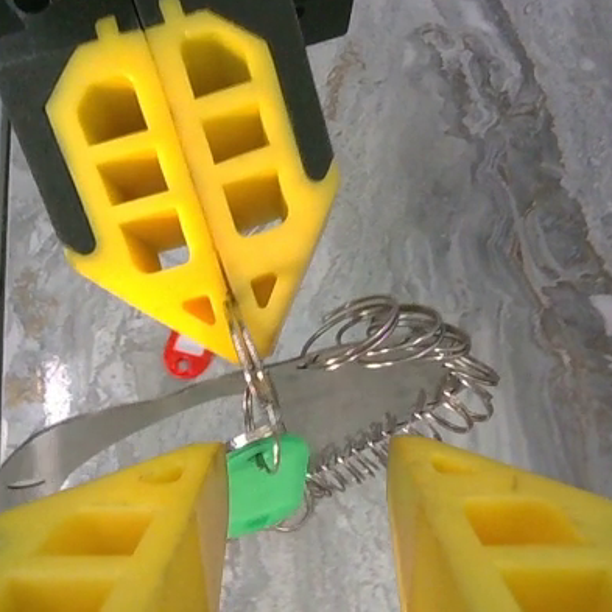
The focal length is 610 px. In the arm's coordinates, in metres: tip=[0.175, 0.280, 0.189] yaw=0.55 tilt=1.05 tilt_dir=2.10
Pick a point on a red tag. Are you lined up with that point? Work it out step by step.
Red tag: pixel (182, 355)
Where the gripper would land if lowered straight down: (296, 582)
Offset right in the image ~ -0.052 m
Offset up in the image ~ 0.094 m
Image right, in the arm's axes = (cos(yaw), sin(yaw)) = (cos(0.55), sin(0.55)) = (0.853, 0.523)
Image up, in the arm's axes = (-sin(yaw), cos(yaw)) = (-0.523, 0.853)
Move = offset right * image right + offset up * image up = -0.052 * (0.853, 0.523) + 0.094 * (-0.523, 0.853) = (-0.094, 0.053) m
Target = tip + move = (0.175, 0.280) + (-0.094, 0.053) = (0.081, 0.333) m
Length of the move = sqrt((-0.094)**2 + 0.053**2) = 0.108 m
Lined up (within 0.02 m)? 0.108 >= 0.02, so no
